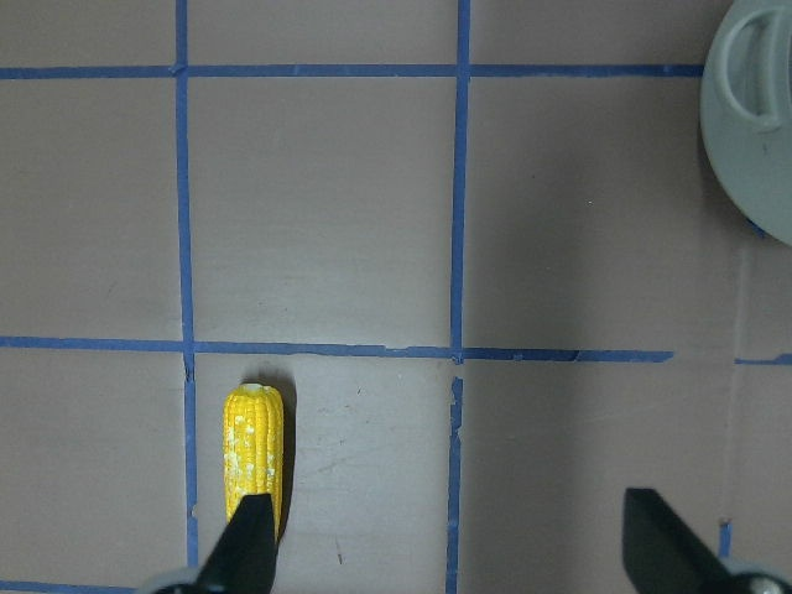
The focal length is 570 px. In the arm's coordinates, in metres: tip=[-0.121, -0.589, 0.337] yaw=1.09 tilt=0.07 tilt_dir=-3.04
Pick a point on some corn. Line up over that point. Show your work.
Corn: pixel (253, 446)
Going straight down, the gripper lands at: (433, 344)
Offset right in the image ≈ -0.149 m
Offset up in the image ≈ -0.076 m
Image right, in the arm's axes = (cos(yaw), sin(yaw)) = (cos(1.09), sin(1.09)) = (0.462, 0.887)
Image up, in the arm's axes = (-sin(yaw), cos(yaw)) = (-0.887, 0.462)
Move = offset right × image right + offset up × image up = -0.149 × (0.462, 0.887) + (-0.076) × (-0.887, 0.462) = (-0.001, -0.167) m
Target = tip + move = (-0.121, -0.589) + (-0.001, -0.167) = (-0.122, -0.756) m
Distance to move = √((-0.001)² + (-0.167)²) = 0.167 m
Lined up before the move (within 0.02 m)? 0.167 ≥ 0.02, so no
